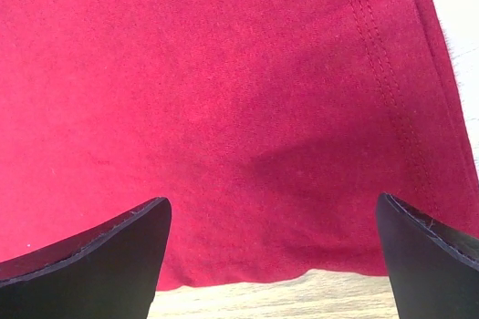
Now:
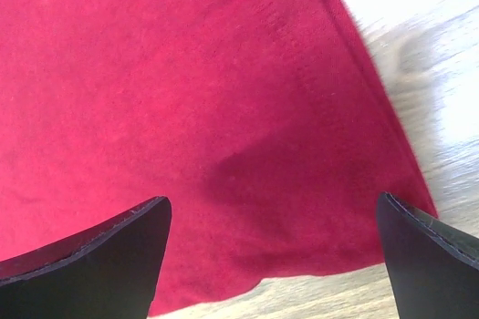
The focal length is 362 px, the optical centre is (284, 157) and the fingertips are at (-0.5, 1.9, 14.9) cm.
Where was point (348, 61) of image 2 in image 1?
[435, 84]
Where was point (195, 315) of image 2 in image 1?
[235, 293]
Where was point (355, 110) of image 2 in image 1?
[432, 130]
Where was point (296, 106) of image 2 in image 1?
[377, 116]
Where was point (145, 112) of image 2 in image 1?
[230, 100]
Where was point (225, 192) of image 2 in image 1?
[291, 185]
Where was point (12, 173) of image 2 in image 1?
[90, 134]
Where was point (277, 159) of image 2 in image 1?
[347, 161]
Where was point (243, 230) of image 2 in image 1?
[300, 222]
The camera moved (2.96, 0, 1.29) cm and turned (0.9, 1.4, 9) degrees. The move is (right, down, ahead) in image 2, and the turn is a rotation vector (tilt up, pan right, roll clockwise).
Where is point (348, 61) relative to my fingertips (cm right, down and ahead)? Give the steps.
Same point in image 1: (435, 84)
Lens distortion: small
Without the rotation = (435, 84) rotated by (-0.9, -1.4, -9) degrees = (412, 69)
Disparity in x = 412 - 348 = 64 px
Pixels from centre = 412 - 284 = 128 px
Depth = (focal length × move right - pixels from centre × move ahead) / disparity = (362 × 2.96 - 128 × 1.29) / 64 = (1071.52 - 165.12) / 64 = 906.4 / 64 = 14.2 cm
Right of the camera = (x - centre x) × depth / focal length = (348 - 284) × 14.2 / 362 = 2.5 cm
Down from the camera = (y - centre y) × depth / focal length = (61 - 157) × 14.2 / 362 = -3.8 cm
Offset = (right, down, depth) - fingertips = (2.5, -3.8, 14.2) - (-0.5, 1.9, 14.9) = (3.0, -5.7, -0.7) cm
Is that point where the fingertips would close? no
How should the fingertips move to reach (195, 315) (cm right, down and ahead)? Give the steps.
Same point in image 1: (235, 293)
Lens distortion: small
Without the rotation = (235, 293) rotated by (-0.9, -1.4, -9) degrees = (248, 307)
Disparity in x = 248 - 195 = 53 px
Pixels from centre = 248 - 284 = -36 px
Depth = (focal length × move right - pixels from centre × move ahead) / disparity = (362 × 2.96 - (-36) × 1.29) / 53 = (1071.52 - (-46.44)) / 53 = 1117.96 / 53 = 21.1 cm
Right of the camera = (x - centre x) × depth / focal length = (195 - 284) × 21.1 / 362 = -5.2 cm
Down from the camera = (y - centre y) × depth / focal length = (315 - 157) × 21.1 / 362 = 9.2 cm
Offset = (right, down, depth) - fingertips = (-5.2, 9.2, 21.1) - (-0.5, 1.9, 14.9) = (-4.7, 7.3, 6.2) cm
Is that point where the fingertips would close? no
